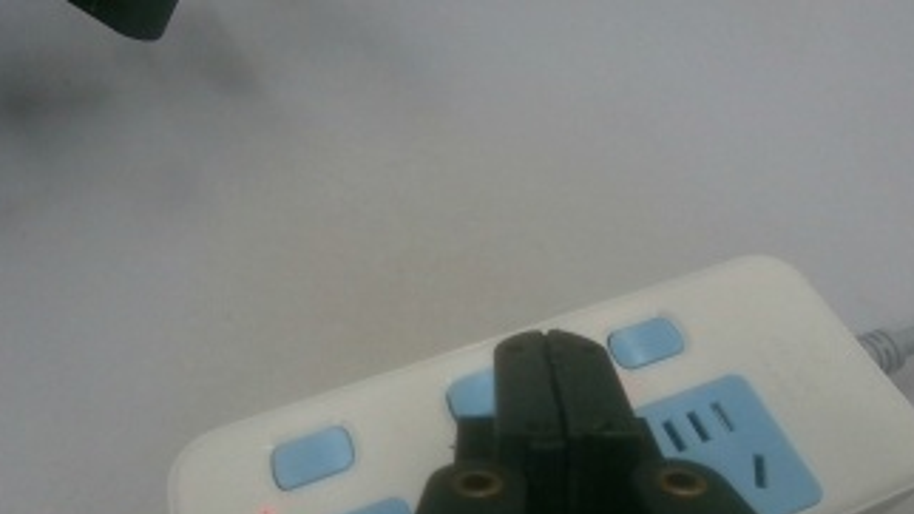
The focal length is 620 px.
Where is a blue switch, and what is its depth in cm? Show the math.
Position in the image: (313, 458)
Edge pixels: (272, 471), (350, 445)
Size in the image = √((350 − 272)² + (471 − 445)²) = 82 px
Real size ≈ 1.8 cm
Depth = focal length × real size / size in the image = 620 × 1.8 / 82 = 13.6 cm
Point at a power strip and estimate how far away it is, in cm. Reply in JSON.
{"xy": [764, 398], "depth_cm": 14.5}
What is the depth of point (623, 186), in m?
0.226
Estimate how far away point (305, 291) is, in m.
0.201
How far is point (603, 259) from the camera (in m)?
0.207
